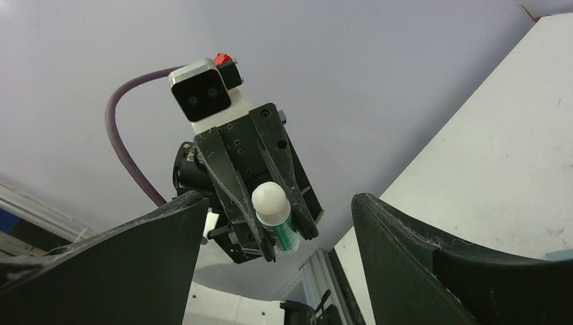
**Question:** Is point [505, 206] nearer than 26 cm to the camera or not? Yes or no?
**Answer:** no

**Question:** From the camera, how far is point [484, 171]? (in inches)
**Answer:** I'd say 20.8 in.

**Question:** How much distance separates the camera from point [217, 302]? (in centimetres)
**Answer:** Around 48.6 cm.

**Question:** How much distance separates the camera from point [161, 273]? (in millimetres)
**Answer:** The camera is 96 mm from point [161, 273].

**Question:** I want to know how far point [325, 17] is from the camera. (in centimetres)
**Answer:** That's 61.9 cm.

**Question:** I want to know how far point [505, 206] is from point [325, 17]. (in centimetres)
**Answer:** It comes to 48.6 cm.

